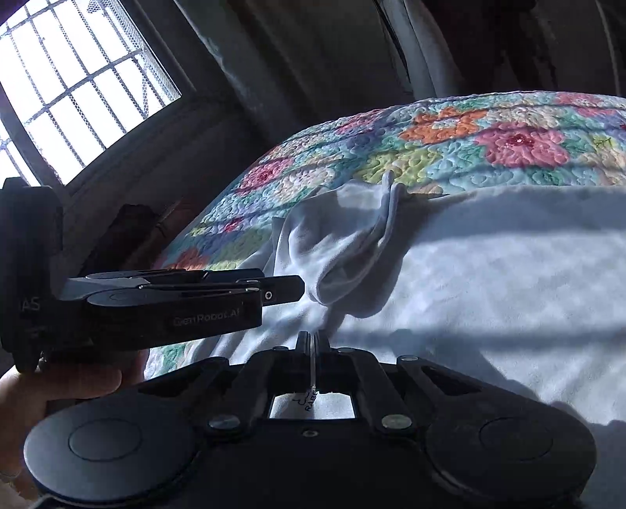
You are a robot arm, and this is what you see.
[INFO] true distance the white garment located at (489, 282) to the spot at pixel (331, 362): 0.183 m
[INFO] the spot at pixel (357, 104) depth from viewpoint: 1.133 m
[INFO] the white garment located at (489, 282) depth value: 0.211 m
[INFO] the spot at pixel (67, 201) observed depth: 0.703 m
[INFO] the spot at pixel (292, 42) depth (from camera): 0.914 m
